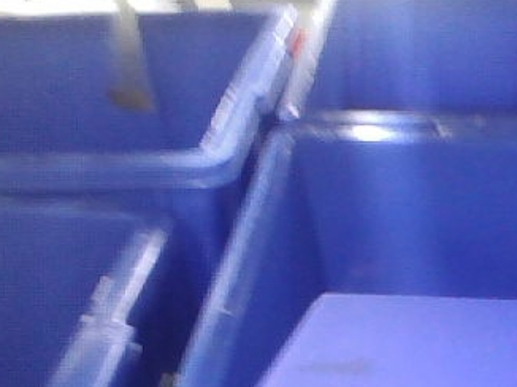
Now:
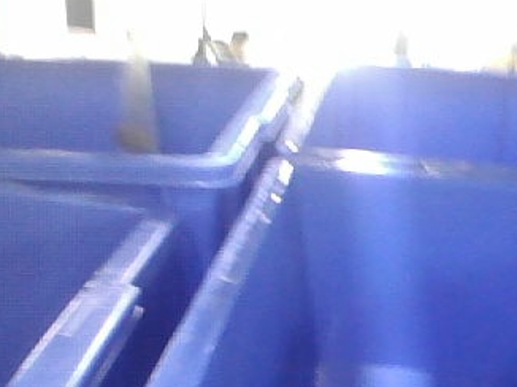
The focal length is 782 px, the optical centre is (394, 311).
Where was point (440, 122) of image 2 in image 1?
[453, 43]
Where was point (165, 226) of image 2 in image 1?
[160, 235]
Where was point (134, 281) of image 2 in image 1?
[129, 316]
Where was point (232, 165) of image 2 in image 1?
[227, 160]
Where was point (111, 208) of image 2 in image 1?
[107, 218]
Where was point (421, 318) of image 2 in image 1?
[441, 283]
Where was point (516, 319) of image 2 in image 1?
out of view
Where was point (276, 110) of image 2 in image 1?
[275, 70]
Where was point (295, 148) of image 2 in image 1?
[298, 112]
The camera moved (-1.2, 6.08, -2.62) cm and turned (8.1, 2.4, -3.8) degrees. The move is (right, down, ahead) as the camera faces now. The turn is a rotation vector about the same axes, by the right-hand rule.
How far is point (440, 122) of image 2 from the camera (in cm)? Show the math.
Match in image 1: (453, 43)
Lens distortion: small
With the camera's turn undone = (453, 43) rotated by (-8.1, -2.4, 3.8) degrees = (432, 165)
Disparity in y = 165 - 122 = 43 px
Pixels from centre = 165 - 311 = -146 px
Depth = (focal length · move down - pixels from centre · move ahead) / disparity = (782 · 6.08 - (-146) · (-2.62)) / 43 = (4754.56 - 382.52) / 43 = 4372.04 / 43 = 101.7 cm
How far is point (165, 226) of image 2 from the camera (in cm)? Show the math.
Match in image 1: (160, 235)
Lens distortion: small
With the camera's turn undone = (160, 235) rotated by (-8.1, -2.4, 3.8) degrees = (127, 329)
Disparity in y = 329 - 226 = 103 px
Pixels from centre = 329 - 311 = 18 px
Depth = (focal length · move down - pixels from centre · move ahead) / disparity = (782 · 6.08 - 18 · (-2.62)) / 103 = (4754.56 - (-47.16)) / 103 = 4801.72 / 103 = 46.6 cm
